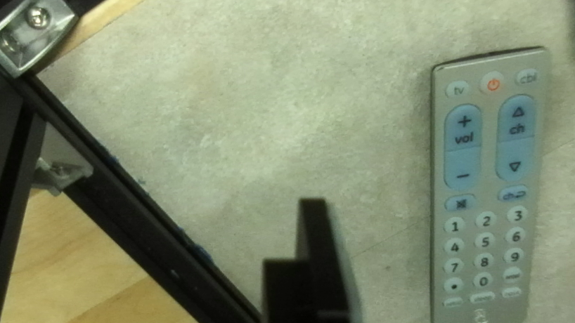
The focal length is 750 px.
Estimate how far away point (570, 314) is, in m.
0.426
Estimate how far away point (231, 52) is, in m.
0.308
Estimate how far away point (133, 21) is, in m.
0.296
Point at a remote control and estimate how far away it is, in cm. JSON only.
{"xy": [488, 86], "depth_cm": 30.8}
